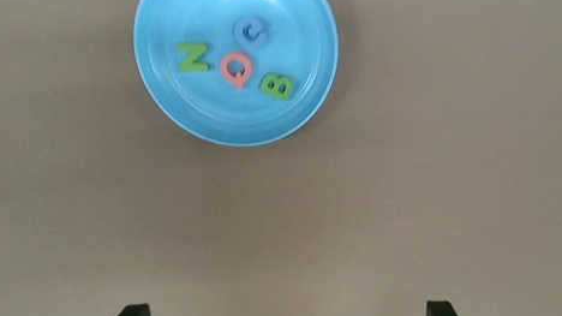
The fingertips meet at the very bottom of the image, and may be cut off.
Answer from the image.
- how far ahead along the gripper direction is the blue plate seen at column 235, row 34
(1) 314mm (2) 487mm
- 1
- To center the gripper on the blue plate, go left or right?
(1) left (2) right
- 1
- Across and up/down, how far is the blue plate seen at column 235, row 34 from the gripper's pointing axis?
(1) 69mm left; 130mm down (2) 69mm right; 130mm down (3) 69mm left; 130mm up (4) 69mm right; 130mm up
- 3
